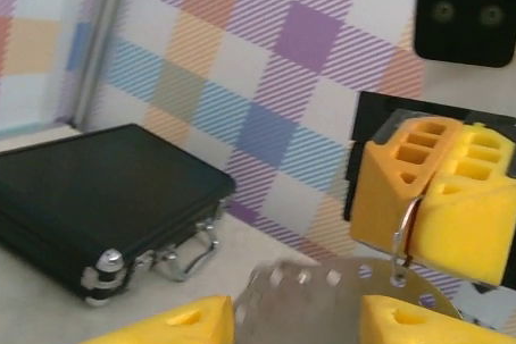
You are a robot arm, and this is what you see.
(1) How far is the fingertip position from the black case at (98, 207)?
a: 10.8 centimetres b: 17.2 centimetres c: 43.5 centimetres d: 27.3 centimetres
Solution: c
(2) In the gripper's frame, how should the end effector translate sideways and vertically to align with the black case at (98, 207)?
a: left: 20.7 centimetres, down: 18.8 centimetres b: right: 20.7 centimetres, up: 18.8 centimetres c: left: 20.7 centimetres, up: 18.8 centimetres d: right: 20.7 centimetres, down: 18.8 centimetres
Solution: a
